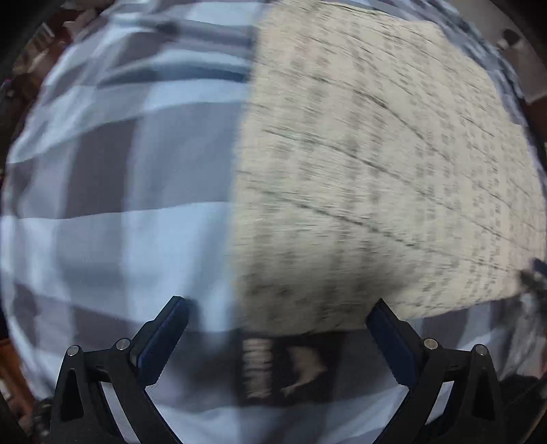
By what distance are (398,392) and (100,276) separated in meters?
0.268

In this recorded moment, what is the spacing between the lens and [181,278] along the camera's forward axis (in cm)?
11.7

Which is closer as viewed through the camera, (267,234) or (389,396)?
(267,234)

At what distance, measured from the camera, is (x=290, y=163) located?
10.4 cm

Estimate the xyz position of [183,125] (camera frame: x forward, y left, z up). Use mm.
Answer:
(119, 64, 75)

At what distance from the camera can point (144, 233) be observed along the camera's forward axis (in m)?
0.115

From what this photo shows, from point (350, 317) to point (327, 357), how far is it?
0.035m

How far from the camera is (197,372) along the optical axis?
0.113 meters

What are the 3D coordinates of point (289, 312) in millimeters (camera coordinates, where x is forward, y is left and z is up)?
(113, -7, -43)

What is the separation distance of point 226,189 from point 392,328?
0.116 metres

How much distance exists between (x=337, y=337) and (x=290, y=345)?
0.032 metres

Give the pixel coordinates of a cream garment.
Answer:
(376, 171)

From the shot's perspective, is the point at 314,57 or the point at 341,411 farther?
the point at 341,411

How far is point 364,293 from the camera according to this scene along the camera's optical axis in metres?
0.115

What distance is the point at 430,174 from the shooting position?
12.2 cm

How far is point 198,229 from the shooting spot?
11.9 centimetres

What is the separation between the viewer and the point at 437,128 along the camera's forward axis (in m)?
0.124
